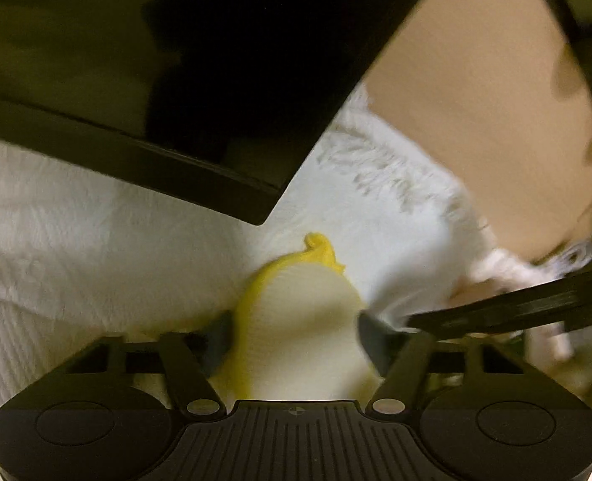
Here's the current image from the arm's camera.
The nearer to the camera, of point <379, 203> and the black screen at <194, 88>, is the black screen at <194, 88>.
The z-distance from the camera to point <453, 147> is 0.245 m.
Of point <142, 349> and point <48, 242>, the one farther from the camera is point <48, 242>.
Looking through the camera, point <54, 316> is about 0.104 m away.
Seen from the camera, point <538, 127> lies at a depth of 0.226 m.
